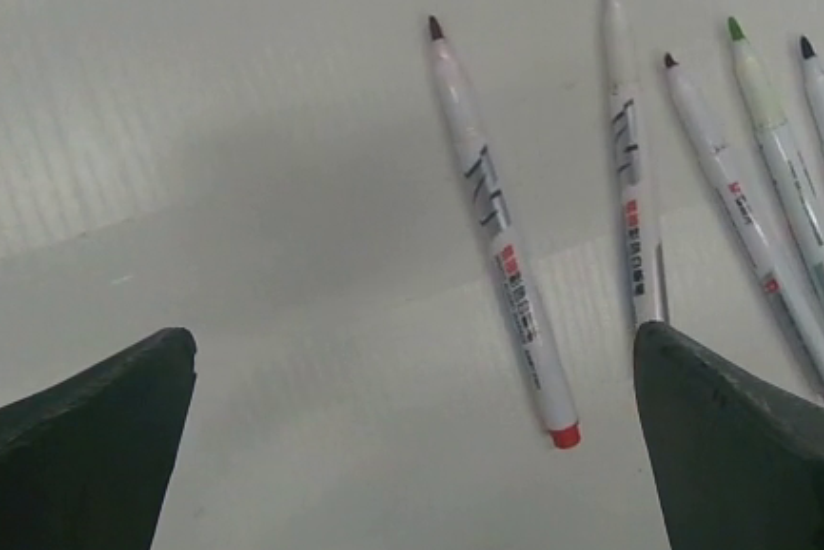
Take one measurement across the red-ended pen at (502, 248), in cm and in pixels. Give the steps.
Real span ≈ 13.4 cm
Opposite edges: (428, 26), (569, 448)
Span in the image = √((569 − 428)² + (448 − 26)²) = 445 px
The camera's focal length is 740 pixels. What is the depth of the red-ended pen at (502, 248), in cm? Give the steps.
Distance from the camera = focal length × real span / span in the image = 740 × 13.4 / 445 = 22.3 cm
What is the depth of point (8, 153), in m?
0.191
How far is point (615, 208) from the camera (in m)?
0.226
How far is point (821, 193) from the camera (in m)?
0.241
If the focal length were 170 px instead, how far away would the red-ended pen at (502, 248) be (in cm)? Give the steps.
Distance from the camera = focal length × real span / span in the image = 170 × 13.4 / 445 = 5.1 cm
